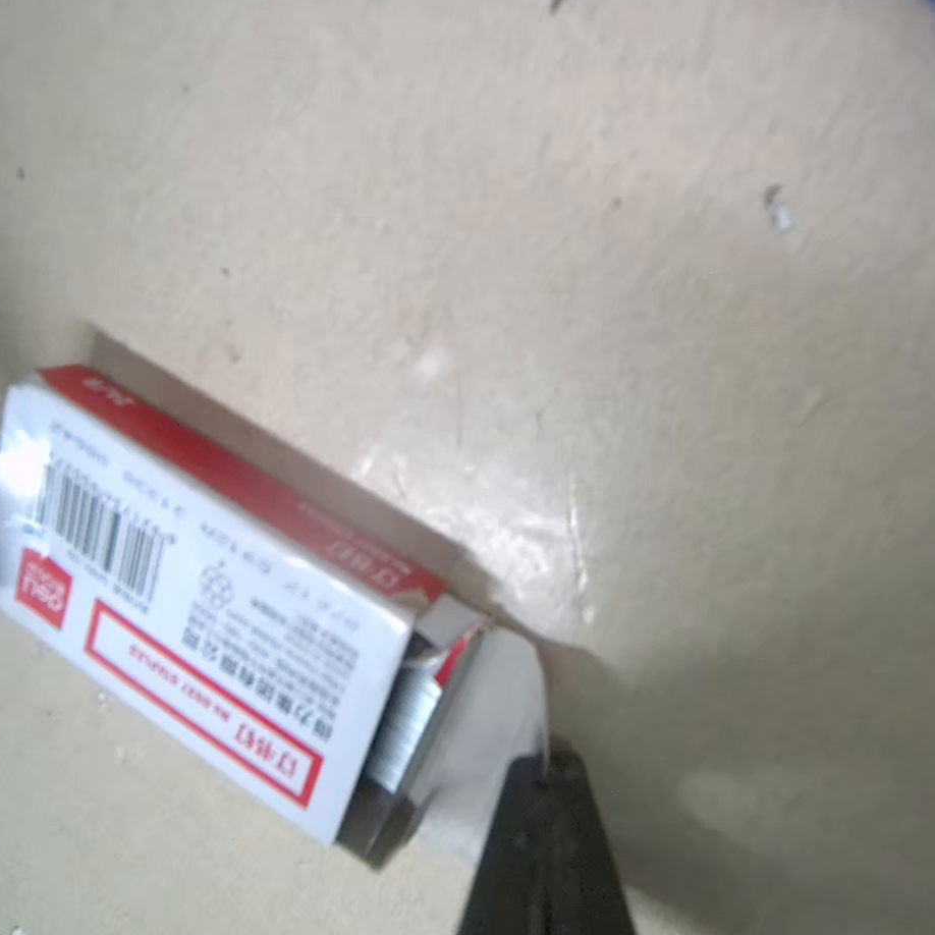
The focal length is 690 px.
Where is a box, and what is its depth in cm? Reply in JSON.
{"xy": [244, 614], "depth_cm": 9.5}
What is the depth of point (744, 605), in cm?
8.5
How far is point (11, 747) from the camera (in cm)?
13.7
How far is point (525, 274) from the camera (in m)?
0.085
